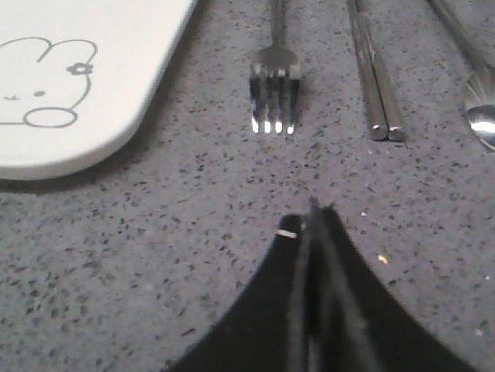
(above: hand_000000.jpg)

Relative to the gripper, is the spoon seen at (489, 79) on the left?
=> no
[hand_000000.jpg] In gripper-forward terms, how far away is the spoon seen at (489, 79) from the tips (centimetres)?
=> Around 15.4 centimetres to go.
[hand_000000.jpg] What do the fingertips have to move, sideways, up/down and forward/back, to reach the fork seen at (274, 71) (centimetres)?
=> Move 1.7 centimetres to the left, 0.2 centimetres up and 13.4 centimetres forward.
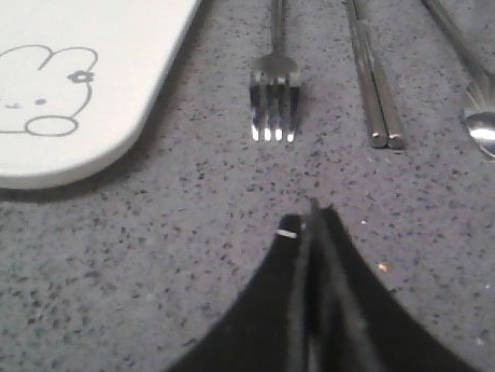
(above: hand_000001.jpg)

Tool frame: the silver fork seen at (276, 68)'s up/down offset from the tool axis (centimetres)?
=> 0.3 centimetres up relative to the gripper axis.
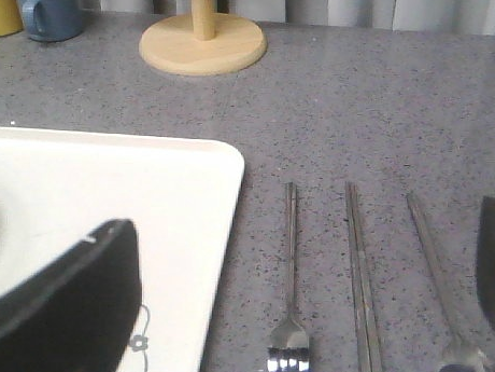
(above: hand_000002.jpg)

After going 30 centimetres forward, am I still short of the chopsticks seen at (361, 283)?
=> no
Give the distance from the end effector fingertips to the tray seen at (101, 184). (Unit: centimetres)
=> Something like 35.3 centimetres.
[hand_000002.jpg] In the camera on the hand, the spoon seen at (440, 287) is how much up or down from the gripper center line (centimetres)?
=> Roughly 16.8 centimetres down.
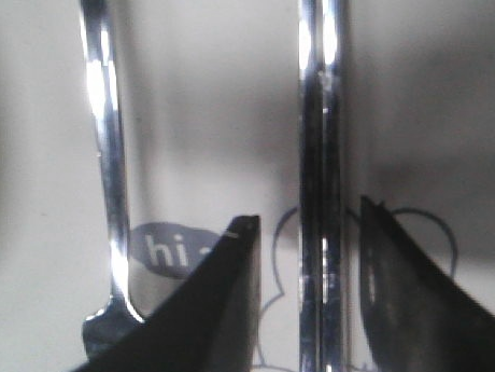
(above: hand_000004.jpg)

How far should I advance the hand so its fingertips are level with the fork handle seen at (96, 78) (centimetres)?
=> Looks like 2.5 centimetres.
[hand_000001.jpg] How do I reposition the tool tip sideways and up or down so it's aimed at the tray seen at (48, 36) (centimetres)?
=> Correction is 13.6 centimetres to the left and 0.8 centimetres up.
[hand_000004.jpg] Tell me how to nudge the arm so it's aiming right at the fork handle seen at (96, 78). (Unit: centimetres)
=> 5.3 centimetres to the left and 3.2 centimetres up should do it.
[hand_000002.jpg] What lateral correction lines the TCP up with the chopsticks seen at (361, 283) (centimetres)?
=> 3.5 centimetres to the right or so.
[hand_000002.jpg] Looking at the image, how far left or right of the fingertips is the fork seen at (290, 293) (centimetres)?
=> Roughly 1.3 centimetres to the left.
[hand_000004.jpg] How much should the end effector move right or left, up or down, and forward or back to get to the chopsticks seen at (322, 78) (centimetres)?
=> 0.1 centimetres to the right, 3.5 centimetres up and 1.7 centimetres forward in the hand's frame.
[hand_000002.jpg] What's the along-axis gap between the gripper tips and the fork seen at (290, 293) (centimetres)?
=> The fork seen at (290, 293) is 18.8 centimetres ahead.
